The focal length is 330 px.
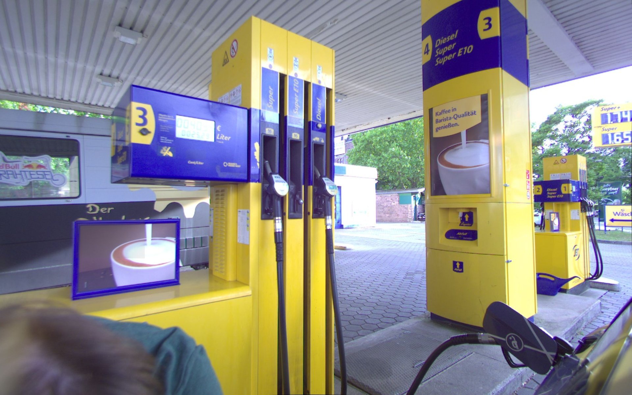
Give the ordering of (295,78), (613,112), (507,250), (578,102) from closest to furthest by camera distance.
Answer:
(295,78)
(507,250)
(613,112)
(578,102)

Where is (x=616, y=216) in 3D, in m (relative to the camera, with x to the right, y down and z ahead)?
(17.13, 1.21, 18.40)

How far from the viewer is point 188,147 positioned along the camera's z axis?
4.02ft

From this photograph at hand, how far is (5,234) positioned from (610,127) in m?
22.7

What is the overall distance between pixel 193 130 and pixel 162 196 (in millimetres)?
3779

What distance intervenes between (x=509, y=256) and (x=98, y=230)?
1082 cm

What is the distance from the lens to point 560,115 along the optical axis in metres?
22.4

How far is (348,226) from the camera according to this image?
77.7 ft

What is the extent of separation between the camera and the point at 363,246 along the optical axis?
12239mm

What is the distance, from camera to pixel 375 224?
25593 mm

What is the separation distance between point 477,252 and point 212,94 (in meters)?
11.5

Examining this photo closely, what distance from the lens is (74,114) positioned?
177 inches

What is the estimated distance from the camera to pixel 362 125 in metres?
13.5

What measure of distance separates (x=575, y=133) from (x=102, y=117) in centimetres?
2799

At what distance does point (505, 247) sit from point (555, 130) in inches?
680

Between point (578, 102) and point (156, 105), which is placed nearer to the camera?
point (156, 105)

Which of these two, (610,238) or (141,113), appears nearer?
(141,113)

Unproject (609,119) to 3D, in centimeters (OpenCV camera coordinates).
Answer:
(1496, -359, 1643)

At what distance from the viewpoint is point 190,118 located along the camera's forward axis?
128 centimetres

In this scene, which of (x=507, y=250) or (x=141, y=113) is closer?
(x=141, y=113)

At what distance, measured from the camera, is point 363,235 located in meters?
17.6

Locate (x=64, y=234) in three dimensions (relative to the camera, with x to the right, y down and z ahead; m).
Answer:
(-3.20, 0.51, 4.23)

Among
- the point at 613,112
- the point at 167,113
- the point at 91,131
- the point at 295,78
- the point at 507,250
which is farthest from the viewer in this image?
the point at 613,112
